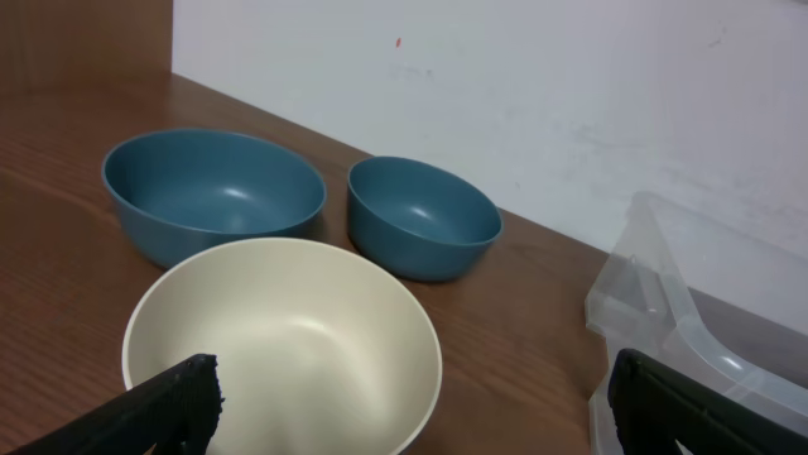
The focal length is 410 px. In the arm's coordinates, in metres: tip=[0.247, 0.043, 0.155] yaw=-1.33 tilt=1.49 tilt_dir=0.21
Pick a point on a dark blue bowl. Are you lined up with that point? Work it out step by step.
Dark blue bowl: at (424, 221)
Where the gripper would land if lowered vertically: below the image
Error right in the image ≈ 0.077 m
Error up in the image ≈ 0.369 m
Image right, in the arm's axes = (cos(yaw), sin(yaw)) = (cos(-1.33), sin(-1.33)) = (0.238, -0.971)
Image up, in the arm's axes = (-sin(yaw), cos(yaw)) = (0.971, 0.238)
Move = error right * image right + error up * image up = 0.077 * (0.238, -0.971) + 0.369 * (0.971, 0.238) = (0.377, 0.013) m
Target = tip + move = (0.247, 0.043) + (0.377, 0.013) = (0.624, 0.056) m
Length of the move = sqrt(0.377^2 + 0.013^2) = 0.377 m
Lined up (within 0.02 m)? 0.377 >= 0.02, so no
